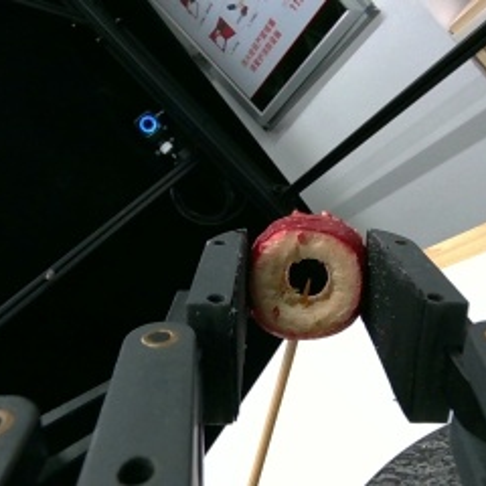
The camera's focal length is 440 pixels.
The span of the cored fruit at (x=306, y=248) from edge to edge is 2.6 cm.
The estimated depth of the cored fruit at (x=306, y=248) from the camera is 10.3 cm.
